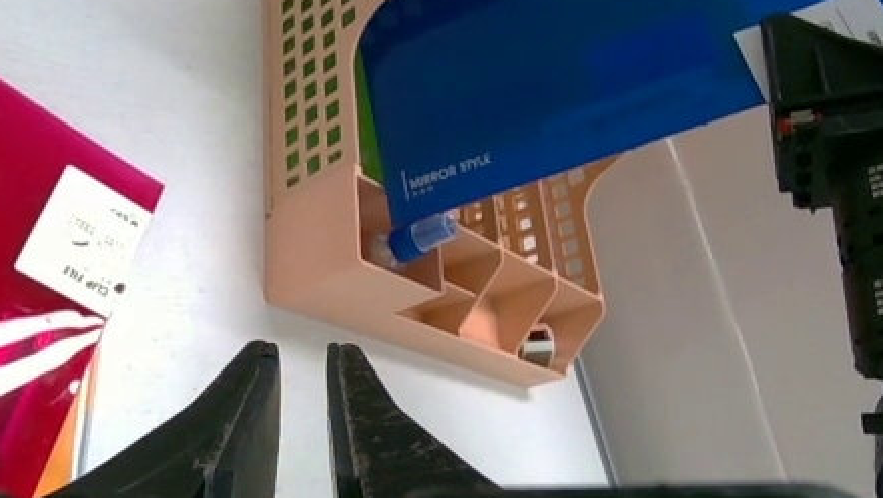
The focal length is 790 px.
Question: From the camera's point of view, is the white label at (83, 239) or the blue cover farther away?
A: the white label
B: the blue cover
Answer: B

Question: Planning a pinch grasp on the white label at (83, 239): how wide is it?
A: 28 mm
B: 51 mm
Answer: B

